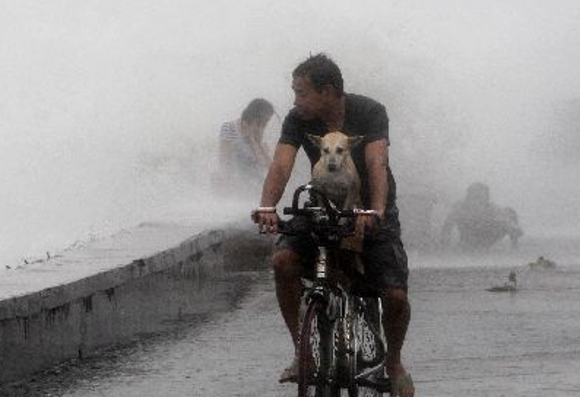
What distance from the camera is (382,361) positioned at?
53.9 ft

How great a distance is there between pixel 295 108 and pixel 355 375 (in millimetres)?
1166

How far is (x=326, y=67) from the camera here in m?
15.8

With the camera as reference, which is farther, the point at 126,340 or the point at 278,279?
the point at 126,340

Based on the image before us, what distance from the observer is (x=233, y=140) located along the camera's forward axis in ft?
115

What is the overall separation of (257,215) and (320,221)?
256mm

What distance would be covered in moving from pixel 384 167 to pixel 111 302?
24.9ft

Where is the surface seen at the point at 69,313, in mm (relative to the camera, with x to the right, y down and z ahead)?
(-1252, 651, 21692)

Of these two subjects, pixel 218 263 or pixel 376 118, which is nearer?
pixel 376 118

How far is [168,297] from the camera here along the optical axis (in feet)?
86.4

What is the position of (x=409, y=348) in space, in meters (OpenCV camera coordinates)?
(0.71, 0.89, 22.71)

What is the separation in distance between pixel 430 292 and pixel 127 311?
6925mm

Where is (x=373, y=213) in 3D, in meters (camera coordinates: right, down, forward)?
(0.33, 0.06, 15.34)

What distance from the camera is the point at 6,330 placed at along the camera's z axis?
19667mm

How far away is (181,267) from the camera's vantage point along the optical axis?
2735 cm

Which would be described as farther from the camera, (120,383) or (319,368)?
(120,383)

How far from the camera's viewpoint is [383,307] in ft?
53.3

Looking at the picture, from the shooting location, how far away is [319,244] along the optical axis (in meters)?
15.5

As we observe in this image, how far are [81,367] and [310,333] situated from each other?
624 cm

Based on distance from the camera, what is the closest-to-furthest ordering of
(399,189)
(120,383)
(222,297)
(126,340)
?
(120,383)
(126,340)
(222,297)
(399,189)

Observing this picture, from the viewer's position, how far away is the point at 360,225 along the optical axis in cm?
1534

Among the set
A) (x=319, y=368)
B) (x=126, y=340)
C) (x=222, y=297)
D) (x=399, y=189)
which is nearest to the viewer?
(x=319, y=368)

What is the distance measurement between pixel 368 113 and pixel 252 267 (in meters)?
18.7
